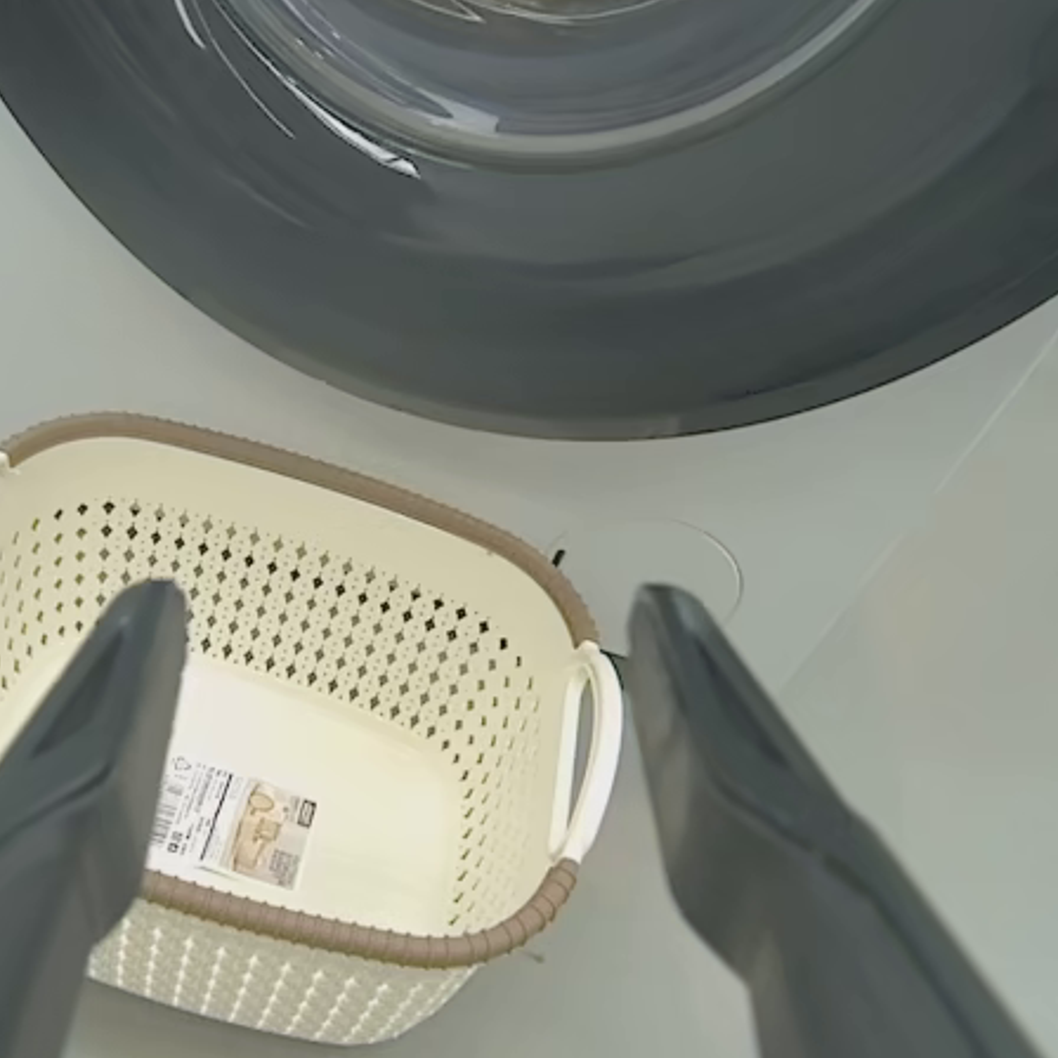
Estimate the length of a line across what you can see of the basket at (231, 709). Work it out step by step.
True span: about 24.6 cm
Endpoints: (138, 992), (314, 463)
Span in pixels = sqrt((314 - 138)^2 + (992 - 463)^2) = 558 px
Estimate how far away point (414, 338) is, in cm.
49.7
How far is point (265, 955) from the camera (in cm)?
40.8
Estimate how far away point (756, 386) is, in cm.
46.9
